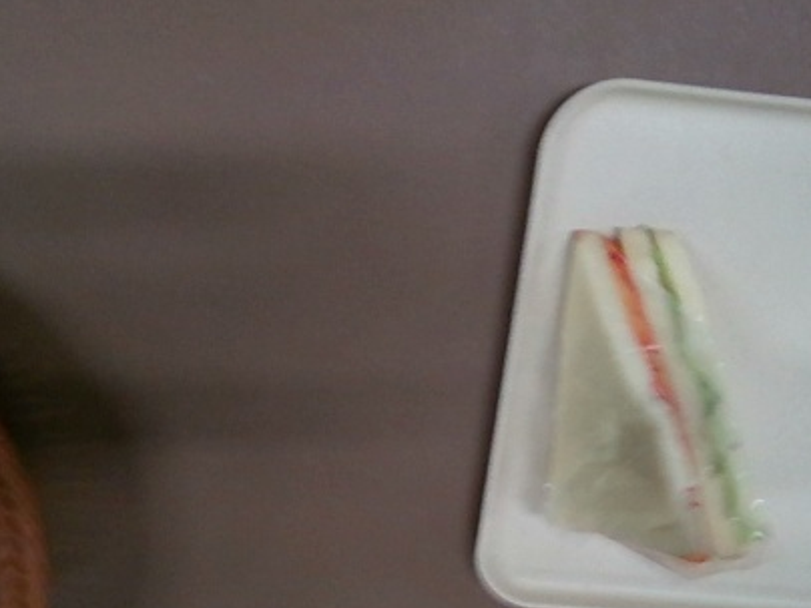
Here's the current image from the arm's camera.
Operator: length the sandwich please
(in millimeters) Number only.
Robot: 170
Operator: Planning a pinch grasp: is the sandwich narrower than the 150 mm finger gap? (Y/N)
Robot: Y
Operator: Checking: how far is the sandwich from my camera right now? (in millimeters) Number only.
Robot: 360
